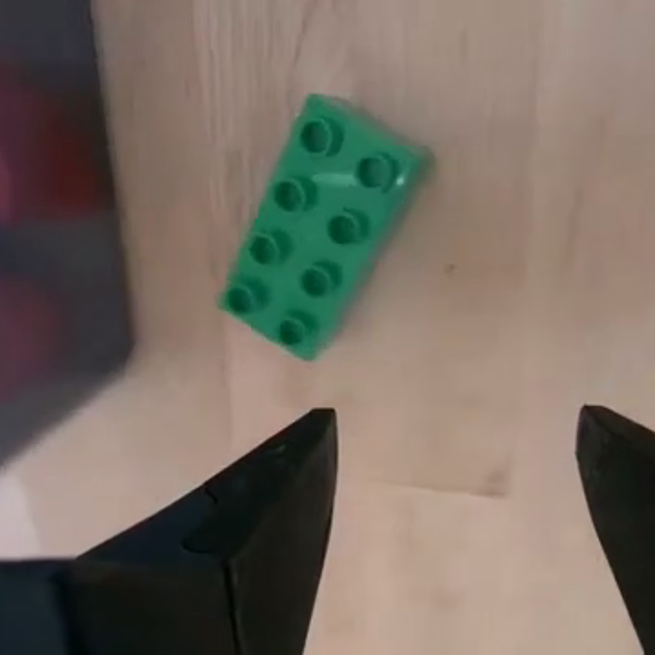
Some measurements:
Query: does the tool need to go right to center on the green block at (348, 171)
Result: no
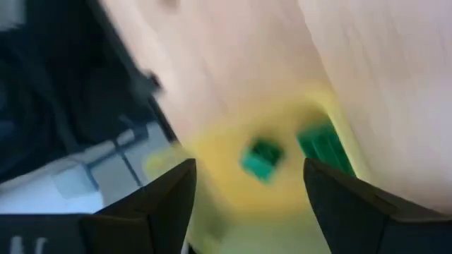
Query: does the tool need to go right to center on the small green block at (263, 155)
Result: yes
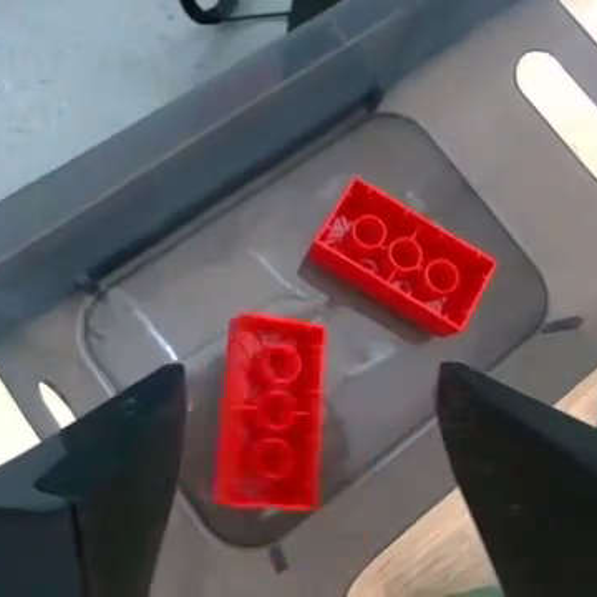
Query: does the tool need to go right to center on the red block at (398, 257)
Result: yes
